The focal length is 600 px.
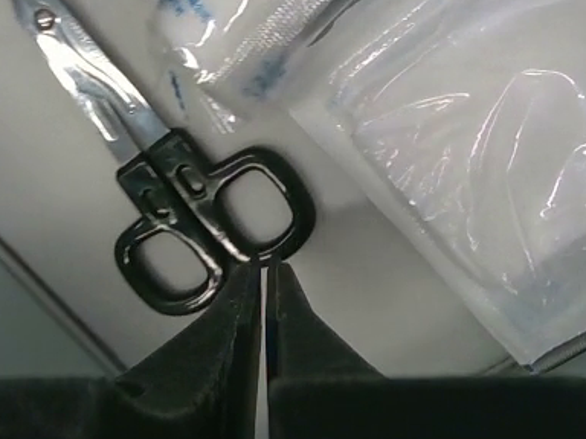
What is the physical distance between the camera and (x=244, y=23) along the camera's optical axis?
0.128 metres

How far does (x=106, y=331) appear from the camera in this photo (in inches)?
7.73

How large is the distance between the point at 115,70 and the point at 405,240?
0.093 meters

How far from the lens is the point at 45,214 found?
0.184 metres

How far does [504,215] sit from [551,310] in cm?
3.3

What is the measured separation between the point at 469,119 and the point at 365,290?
62 mm

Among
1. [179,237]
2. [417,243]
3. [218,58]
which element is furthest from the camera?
[179,237]

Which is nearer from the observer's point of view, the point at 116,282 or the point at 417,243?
the point at 417,243

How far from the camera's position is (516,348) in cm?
16.5

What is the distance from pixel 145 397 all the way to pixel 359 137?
0.090 m

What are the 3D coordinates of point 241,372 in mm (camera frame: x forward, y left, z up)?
(86, 7, -22)

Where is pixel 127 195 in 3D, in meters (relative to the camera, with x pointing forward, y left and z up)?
(0.172, 0.048, 0.007)

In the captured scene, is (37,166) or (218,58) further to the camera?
(37,166)

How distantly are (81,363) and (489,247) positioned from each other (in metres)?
0.132

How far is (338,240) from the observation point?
0.570 feet

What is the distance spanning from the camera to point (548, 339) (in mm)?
167

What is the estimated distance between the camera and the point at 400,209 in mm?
149

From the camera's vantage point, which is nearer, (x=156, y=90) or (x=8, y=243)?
(x=156, y=90)

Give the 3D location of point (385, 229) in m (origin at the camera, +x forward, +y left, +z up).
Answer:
(0.172, -0.026, -0.003)

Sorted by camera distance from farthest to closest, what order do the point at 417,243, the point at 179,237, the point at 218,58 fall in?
the point at 179,237 → the point at 417,243 → the point at 218,58

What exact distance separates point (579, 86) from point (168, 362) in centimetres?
11.6

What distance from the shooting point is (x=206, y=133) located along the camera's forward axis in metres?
0.164

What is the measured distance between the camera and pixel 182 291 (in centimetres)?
18.4
